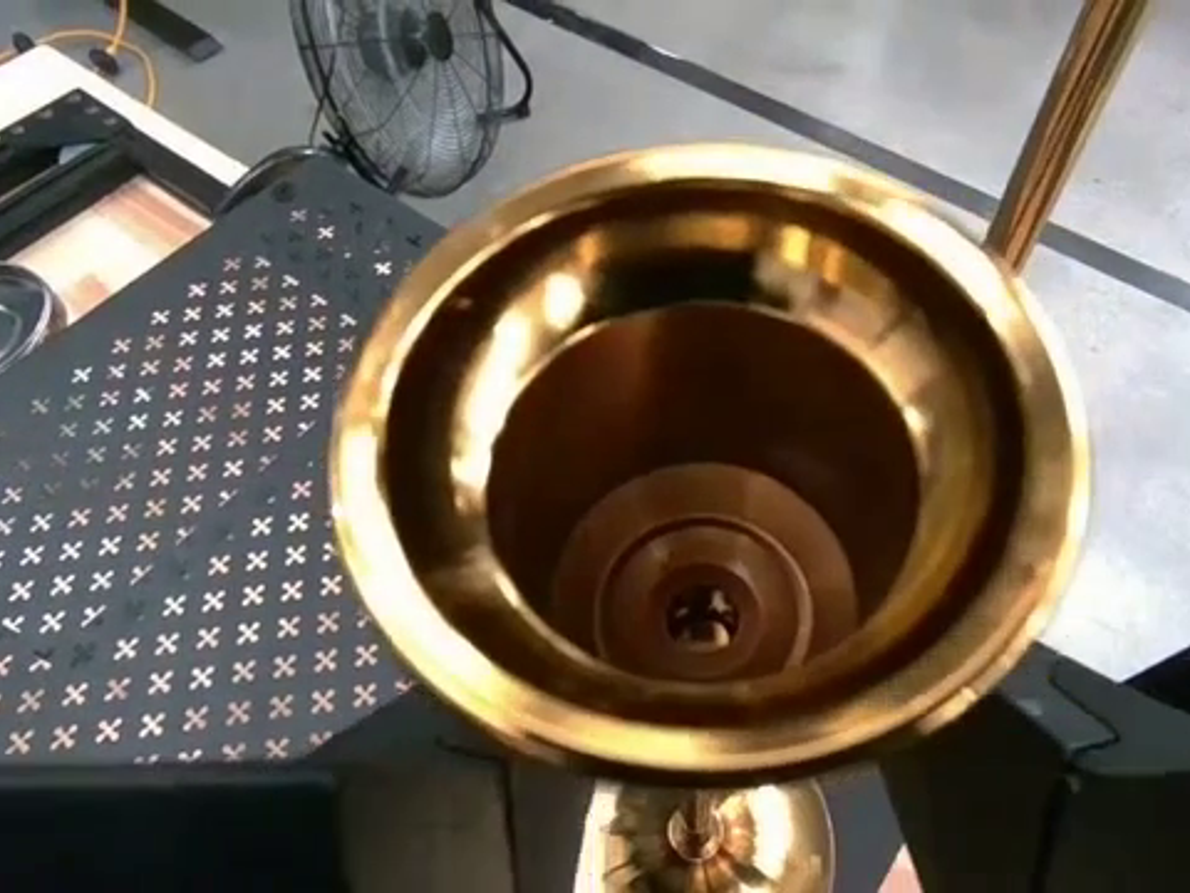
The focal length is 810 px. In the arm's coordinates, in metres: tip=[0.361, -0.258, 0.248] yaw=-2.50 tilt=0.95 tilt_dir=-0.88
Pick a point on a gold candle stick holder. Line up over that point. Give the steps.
Gold candle stick holder: pixel (700, 447)
Where the gripper would land: (741, 589)
Gap right in the image ≈ -0.004 m
Gap up in the image ≈ 0.006 m
Image right, in the arm's axes = (cos(yaw), sin(yaw)) = (cos(-2.50), sin(-2.50)) = (-0.801, -0.598)
Image up, in the arm's axes = (-sin(yaw), cos(yaw)) = (0.598, -0.801)
Move = gap right × image right + gap up × image up = -0.004 × (-0.801, -0.598) + 0.006 × (0.598, -0.801) = (0.007, -0.002) m
Target = tip + move = (0.361, -0.258) + (0.007, -0.002) = (0.368, -0.260) m
Distance to move = √(0.007² + (-0.002)²) = 0.007 m
Lined up already (within 0.02 m)? 0.007 < 0.02, so yes
